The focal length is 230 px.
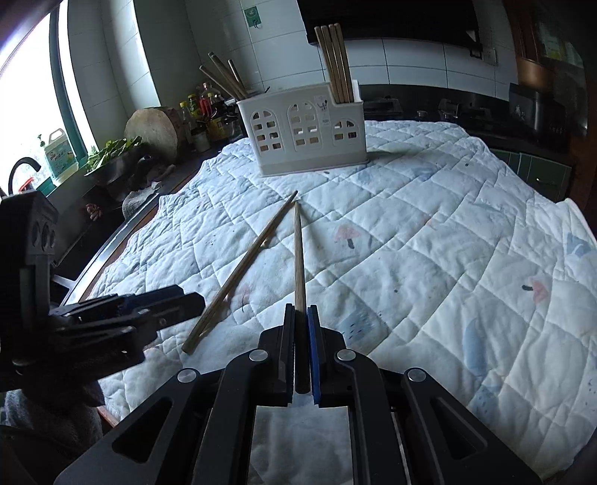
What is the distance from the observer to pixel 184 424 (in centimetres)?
4.5

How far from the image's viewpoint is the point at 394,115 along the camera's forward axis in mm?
719

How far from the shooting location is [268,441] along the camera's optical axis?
104mm

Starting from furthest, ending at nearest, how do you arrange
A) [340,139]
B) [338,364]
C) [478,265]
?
[340,139] > [478,265] > [338,364]

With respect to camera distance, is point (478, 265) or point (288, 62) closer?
point (478, 265)

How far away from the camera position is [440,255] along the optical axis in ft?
0.59

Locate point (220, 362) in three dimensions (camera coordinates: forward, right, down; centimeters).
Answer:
(15.1, -5.7, 8.1)

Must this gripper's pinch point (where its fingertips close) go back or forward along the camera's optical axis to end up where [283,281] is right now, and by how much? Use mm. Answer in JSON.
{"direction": "forward", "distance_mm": 70}

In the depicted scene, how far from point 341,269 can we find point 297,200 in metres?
0.14

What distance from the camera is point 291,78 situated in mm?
940

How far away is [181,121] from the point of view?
68.2 cm

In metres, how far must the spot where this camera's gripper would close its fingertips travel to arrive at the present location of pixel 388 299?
0.08

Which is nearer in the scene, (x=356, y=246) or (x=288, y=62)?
(x=356, y=246)

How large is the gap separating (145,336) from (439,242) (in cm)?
24.9

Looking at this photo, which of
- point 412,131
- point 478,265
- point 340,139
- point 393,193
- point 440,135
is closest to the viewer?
point 478,265

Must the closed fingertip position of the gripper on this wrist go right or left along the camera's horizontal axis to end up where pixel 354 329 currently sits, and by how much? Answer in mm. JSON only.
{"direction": "right", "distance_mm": 39}

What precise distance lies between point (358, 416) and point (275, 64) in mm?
1334

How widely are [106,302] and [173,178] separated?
63.7 cm

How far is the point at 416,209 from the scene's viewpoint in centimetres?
23.6

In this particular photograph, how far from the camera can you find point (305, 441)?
101 millimetres

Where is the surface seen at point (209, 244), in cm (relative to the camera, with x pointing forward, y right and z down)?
(26.6, -10.7, -1.1)

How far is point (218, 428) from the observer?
0.141ft

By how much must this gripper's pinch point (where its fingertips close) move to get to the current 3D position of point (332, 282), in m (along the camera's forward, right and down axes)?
(0.059, 0.028, -0.013)

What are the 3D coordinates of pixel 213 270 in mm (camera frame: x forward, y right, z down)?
(232, -88, 17)

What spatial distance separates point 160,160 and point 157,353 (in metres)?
0.88

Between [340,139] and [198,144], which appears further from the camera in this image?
[198,144]

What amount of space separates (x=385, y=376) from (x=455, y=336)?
0.10 m
